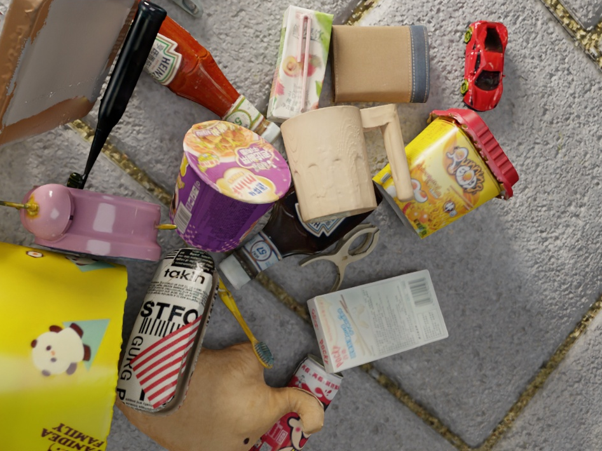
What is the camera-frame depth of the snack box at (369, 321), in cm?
67.0
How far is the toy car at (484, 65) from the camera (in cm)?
70.0
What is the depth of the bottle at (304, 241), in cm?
65.5
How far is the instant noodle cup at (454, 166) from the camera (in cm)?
66.0
